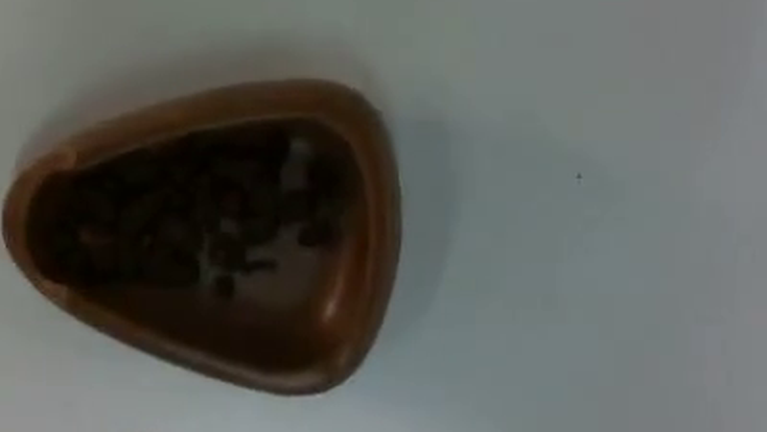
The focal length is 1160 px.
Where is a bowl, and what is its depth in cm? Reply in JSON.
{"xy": [296, 333], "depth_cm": 28.9}
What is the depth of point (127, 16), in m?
0.295
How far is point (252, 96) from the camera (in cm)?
27.8
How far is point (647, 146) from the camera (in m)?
0.295
